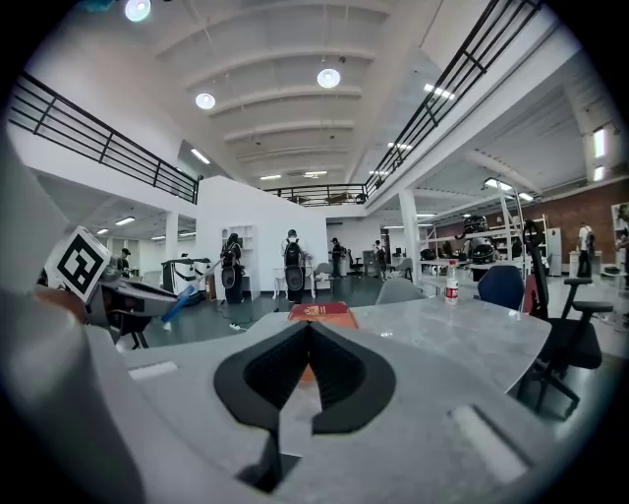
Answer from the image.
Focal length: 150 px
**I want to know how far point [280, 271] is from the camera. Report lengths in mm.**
Around 3513 mm

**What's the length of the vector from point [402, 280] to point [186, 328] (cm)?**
Around 297.5 cm

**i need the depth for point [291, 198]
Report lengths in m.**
Around 5.430 m

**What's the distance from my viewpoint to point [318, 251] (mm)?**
Around 3788 mm

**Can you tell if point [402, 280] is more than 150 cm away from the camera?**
No

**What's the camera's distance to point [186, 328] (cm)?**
Around 176.0 cm

